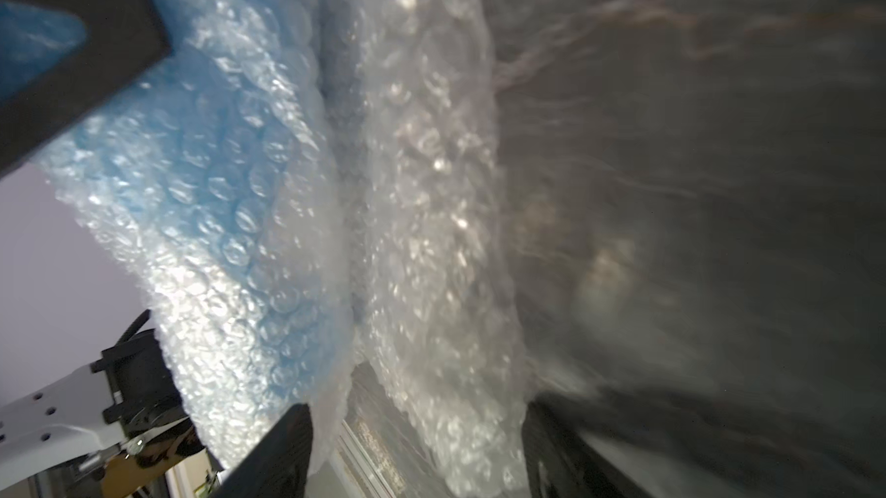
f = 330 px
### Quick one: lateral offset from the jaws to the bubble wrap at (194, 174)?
left by 6.4 centimetres

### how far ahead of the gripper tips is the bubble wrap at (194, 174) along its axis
2.9 centimetres

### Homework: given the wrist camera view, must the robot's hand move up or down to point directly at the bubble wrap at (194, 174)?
up

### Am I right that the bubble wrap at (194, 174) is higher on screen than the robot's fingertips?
yes

